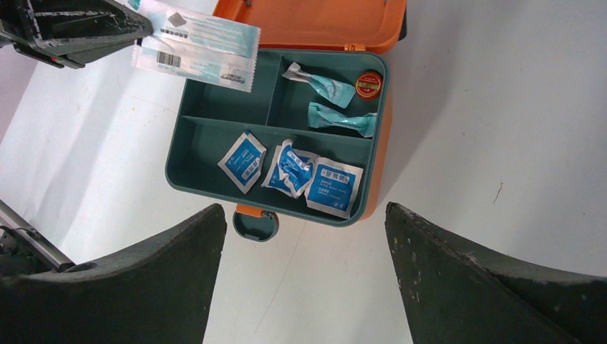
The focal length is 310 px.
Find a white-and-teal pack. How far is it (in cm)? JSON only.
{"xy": [331, 191], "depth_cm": 28.3}
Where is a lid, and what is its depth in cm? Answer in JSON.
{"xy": [311, 24], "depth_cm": 33.8}
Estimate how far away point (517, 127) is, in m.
0.34
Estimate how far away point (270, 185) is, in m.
0.30
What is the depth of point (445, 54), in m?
0.38
